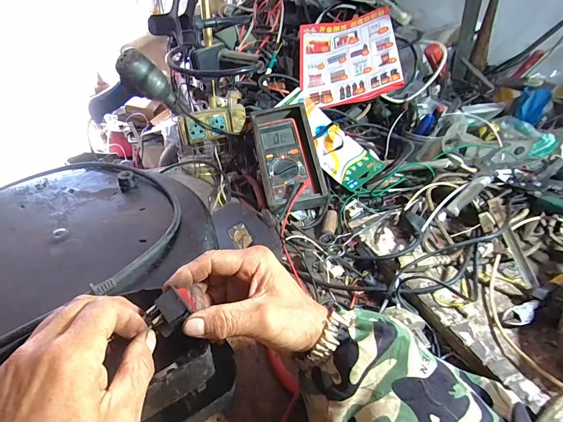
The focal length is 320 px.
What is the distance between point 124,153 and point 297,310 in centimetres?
231.4

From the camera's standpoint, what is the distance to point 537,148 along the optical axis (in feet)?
2.462

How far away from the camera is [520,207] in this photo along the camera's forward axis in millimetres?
508

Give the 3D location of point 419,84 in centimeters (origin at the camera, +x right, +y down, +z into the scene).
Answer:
(32.5, -30.5, 80.9)

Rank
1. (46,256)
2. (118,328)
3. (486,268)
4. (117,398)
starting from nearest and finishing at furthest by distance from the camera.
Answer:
(117,398) < (118,328) < (46,256) < (486,268)

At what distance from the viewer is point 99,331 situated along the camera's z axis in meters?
0.182

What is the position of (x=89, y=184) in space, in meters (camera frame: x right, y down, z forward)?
(-0.272, -0.038, 0.421)

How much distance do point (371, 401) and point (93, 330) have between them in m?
0.218

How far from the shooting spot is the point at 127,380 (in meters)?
0.190

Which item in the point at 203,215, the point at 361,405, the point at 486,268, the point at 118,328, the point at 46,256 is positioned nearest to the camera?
the point at 118,328

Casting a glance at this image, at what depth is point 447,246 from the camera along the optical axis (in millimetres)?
488

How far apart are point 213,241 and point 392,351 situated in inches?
8.08

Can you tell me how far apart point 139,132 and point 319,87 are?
162.3 centimetres

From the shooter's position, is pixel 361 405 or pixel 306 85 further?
pixel 306 85

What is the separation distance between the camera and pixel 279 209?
0.565 m

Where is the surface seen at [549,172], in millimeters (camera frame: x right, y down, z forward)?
(434, -63, 577)

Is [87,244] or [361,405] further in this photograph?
[87,244]

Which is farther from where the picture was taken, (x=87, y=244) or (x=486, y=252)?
(x=486, y=252)

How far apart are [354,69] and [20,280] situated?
2.413 feet

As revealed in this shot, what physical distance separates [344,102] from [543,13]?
1.779ft

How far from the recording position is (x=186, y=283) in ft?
0.841

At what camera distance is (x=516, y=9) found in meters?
0.882

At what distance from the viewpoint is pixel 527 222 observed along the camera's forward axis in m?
0.512
